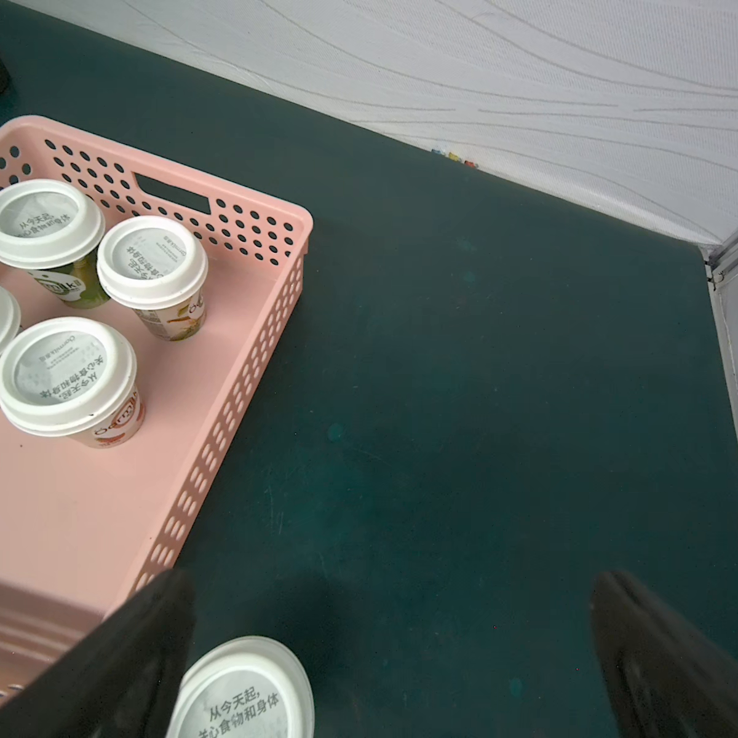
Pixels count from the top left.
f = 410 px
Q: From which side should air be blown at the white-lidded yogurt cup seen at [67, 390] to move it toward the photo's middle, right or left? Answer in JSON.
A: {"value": "left"}
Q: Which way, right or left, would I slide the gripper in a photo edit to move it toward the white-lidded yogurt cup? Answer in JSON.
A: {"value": "left"}
